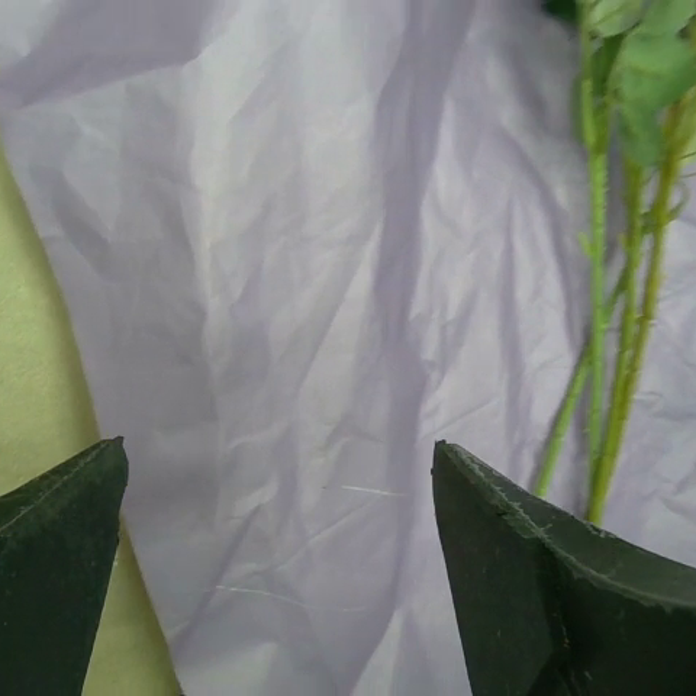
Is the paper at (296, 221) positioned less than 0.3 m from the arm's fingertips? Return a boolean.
True
